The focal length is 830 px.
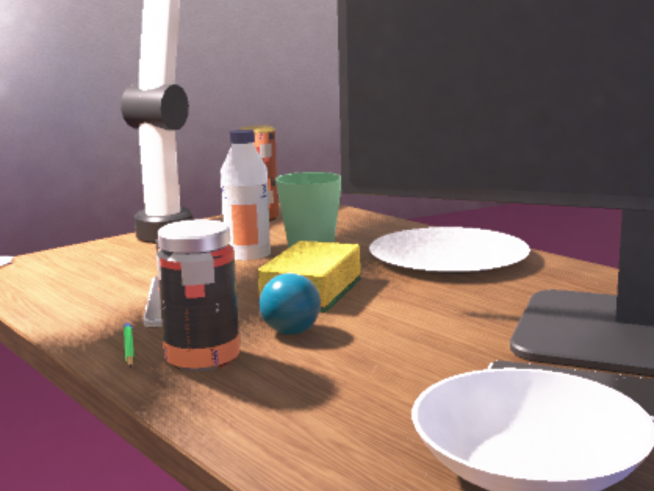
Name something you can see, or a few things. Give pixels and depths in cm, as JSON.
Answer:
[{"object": "bottle", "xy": [246, 197], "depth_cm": 99.1}, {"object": "ball", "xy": [290, 304], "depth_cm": 74.1}, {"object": "monitor", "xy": [590, 61], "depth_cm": 69.5}]

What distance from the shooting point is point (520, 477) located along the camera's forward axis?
46.3 cm

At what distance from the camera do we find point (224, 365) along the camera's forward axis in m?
0.704

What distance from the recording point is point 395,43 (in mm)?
753

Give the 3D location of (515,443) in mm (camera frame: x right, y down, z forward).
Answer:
(127, 133, 562)

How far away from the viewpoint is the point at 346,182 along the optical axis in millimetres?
807

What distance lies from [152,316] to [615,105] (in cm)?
46.4

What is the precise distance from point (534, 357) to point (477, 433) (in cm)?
14.7

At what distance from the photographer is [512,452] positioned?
1.806 ft

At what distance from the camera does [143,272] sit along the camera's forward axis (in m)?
0.972

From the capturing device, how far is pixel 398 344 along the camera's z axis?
2.436ft

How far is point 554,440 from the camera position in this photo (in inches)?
22.23

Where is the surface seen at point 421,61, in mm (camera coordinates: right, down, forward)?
(86, -166, 748)
